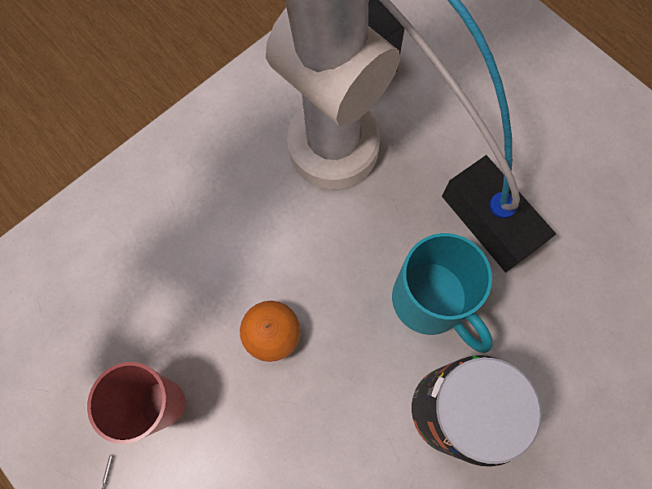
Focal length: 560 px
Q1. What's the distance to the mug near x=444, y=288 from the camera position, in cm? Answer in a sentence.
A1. The camera is 59.7 cm from the mug near x=444, y=288.

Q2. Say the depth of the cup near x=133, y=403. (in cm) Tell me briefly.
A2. 55.0 cm.

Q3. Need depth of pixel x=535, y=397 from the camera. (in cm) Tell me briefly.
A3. 42.8 cm.

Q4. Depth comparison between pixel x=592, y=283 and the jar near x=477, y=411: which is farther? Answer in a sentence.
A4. The more distant is pixel x=592, y=283.

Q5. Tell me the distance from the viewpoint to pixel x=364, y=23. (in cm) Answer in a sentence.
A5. It's roughly 41.7 cm from the lens.

